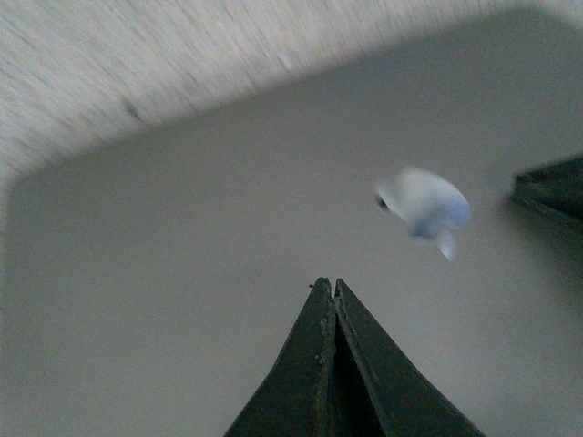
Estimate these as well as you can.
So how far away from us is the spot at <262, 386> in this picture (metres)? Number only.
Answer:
0.063
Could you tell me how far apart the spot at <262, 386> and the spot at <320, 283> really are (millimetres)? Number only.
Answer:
36
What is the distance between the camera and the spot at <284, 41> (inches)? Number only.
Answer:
8.1
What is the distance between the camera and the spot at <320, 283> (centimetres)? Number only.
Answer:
9.5
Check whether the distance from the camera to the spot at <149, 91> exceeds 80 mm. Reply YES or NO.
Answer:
YES
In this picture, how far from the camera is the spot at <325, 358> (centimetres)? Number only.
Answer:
6.9
